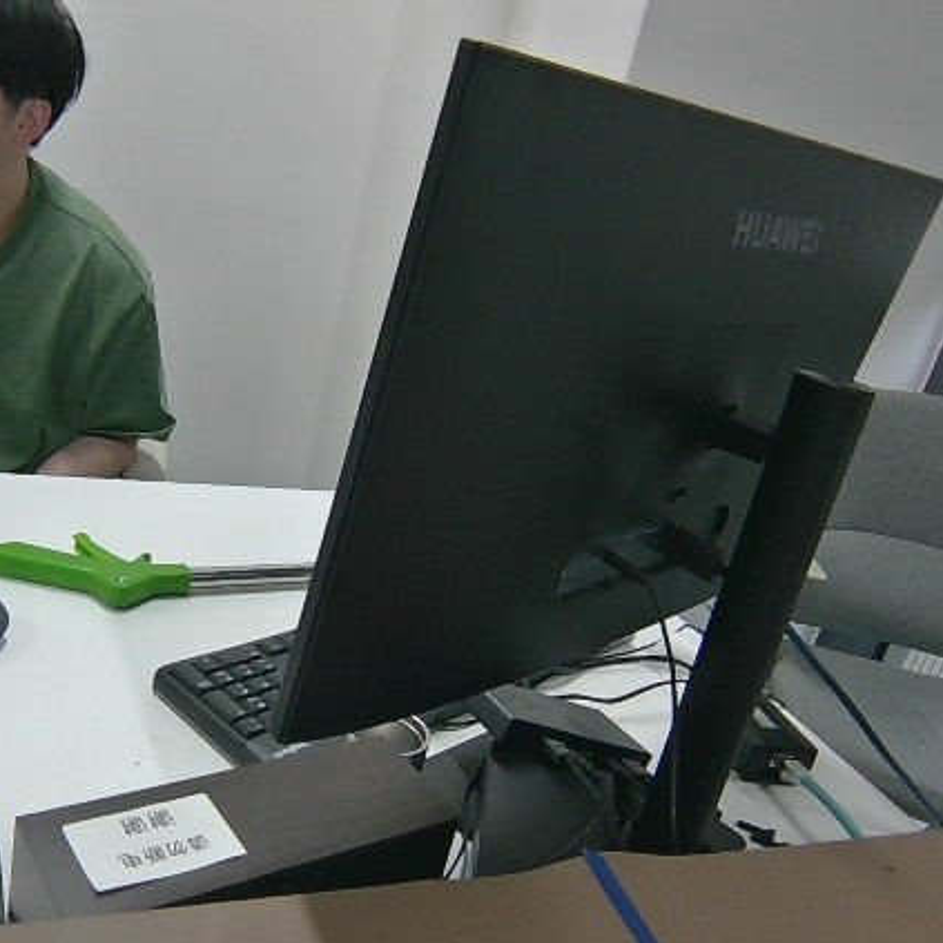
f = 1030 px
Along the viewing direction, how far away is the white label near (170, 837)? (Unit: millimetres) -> 519 millimetres.
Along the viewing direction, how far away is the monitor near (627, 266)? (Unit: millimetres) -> 472 millimetres.
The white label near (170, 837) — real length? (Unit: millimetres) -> 77 millimetres.
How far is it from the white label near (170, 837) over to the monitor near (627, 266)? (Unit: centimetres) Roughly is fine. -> 35 centimetres.
